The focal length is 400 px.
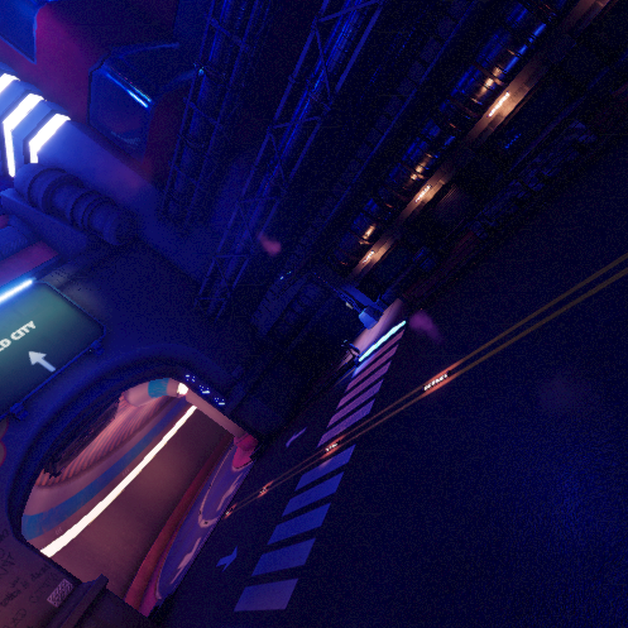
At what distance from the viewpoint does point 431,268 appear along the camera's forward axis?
787 inches

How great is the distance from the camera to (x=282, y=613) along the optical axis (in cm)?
1109

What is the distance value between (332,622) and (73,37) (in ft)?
119

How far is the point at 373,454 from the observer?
1242 cm

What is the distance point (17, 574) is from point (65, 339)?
1175cm

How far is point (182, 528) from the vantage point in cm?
4485

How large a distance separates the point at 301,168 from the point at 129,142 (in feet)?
60.6

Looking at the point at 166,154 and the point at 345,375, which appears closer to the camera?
the point at 345,375

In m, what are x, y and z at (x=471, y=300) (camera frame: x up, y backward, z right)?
(0.50, -13.31, 5.33)

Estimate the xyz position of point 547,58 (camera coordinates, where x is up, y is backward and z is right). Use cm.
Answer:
(931, -1351, 852)

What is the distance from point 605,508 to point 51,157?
38391 millimetres

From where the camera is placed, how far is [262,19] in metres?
19.9

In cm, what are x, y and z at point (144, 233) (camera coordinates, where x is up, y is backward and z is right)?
(640, -3174, -1306)

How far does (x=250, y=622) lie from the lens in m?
12.6

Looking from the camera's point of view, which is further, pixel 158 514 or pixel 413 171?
pixel 158 514

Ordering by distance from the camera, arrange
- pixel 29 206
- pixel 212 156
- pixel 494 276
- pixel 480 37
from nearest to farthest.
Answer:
1. pixel 494 276
2. pixel 480 37
3. pixel 212 156
4. pixel 29 206

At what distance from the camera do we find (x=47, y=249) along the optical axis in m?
30.9

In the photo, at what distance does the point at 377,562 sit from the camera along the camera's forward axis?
28.4 ft

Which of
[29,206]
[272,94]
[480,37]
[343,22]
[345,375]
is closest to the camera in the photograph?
[480,37]

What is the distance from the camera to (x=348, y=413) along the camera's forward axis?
1770 cm

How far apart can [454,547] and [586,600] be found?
8.37 feet

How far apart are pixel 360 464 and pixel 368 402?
3648mm

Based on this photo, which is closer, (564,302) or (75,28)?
(564,302)
